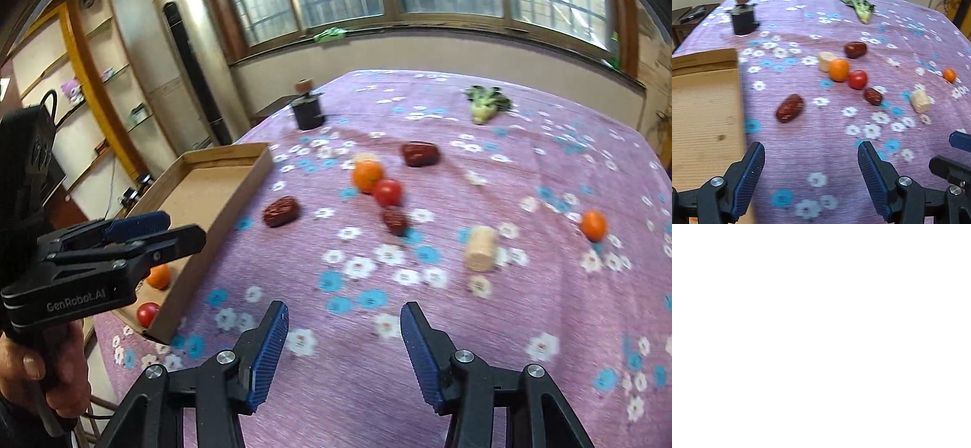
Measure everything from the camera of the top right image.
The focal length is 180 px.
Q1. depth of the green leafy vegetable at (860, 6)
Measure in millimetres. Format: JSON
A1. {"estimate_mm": 479}

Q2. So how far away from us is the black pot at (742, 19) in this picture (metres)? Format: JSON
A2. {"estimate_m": 0.353}

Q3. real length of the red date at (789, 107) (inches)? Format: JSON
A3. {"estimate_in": 1.7}

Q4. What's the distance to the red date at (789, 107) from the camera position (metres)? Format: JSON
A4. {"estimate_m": 0.232}

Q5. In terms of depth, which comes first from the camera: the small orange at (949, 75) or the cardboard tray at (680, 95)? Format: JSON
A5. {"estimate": "cardboard tray"}

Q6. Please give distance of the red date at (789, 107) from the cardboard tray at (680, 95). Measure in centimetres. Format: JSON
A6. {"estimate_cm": 18.4}

